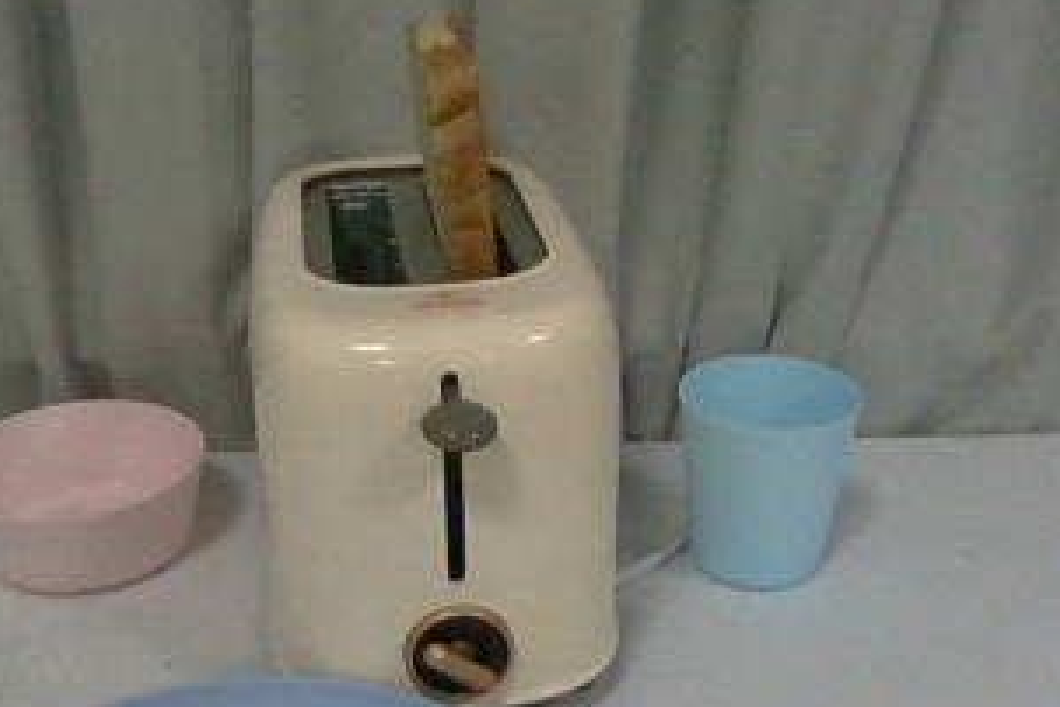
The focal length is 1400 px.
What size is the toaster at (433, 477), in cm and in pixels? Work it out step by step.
Physical span ≈ 18.6 cm
Opposite edges: (433, 218), (433, 694)
Apparent span = 694 − 218 = 476 px
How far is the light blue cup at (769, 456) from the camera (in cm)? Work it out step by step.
Physical span ≈ 10.4 cm
Opposite edges: (769, 355), (769, 589)
Apparent span = 589 − 355 = 234 px
Depth = focal length × physical span ÷ apparent span = 1400 × 10.4 ÷ 234 = 62.2 cm
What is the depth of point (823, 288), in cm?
65.8
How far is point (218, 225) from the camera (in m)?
0.639
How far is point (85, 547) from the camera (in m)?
0.602
